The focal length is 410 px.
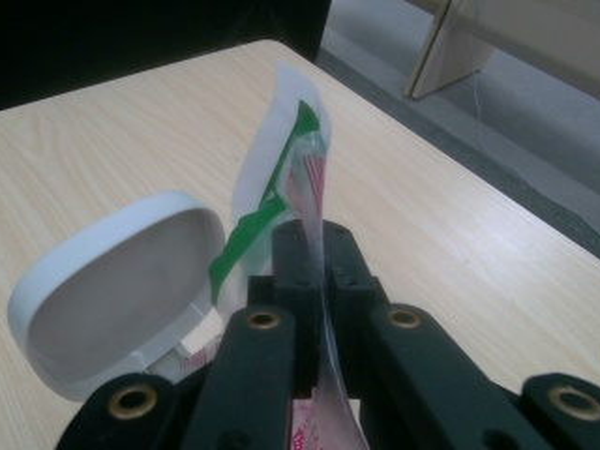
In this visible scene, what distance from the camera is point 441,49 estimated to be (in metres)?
1.661

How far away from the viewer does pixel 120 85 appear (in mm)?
451

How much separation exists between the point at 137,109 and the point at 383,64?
5.903ft

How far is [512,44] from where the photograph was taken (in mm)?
1501

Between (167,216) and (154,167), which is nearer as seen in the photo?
(167,216)

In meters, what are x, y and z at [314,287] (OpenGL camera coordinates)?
(0.003, -0.012, -0.081)

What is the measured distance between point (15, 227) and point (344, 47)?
2.019 metres

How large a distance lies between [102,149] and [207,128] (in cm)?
10.8

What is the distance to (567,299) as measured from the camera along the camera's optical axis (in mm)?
364

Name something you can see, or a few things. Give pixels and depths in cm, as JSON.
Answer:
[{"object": "white lid", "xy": [117, 282], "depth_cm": 12.2}]

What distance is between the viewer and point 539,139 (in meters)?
1.809

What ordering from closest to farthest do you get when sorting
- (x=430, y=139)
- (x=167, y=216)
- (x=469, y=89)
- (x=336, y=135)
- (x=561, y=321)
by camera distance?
1. (x=167, y=216)
2. (x=561, y=321)
3. (x=336, y=135)
4. (x=430, y=139)
5. (x=469, y=89)

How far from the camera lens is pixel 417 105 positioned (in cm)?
181.5

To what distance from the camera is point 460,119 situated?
1806 mm

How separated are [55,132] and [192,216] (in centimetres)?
33.8

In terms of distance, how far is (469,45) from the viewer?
70.32 inches

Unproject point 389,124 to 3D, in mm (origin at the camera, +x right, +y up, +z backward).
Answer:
(104, 119, -492)

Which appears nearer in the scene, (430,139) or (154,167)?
(154,167)
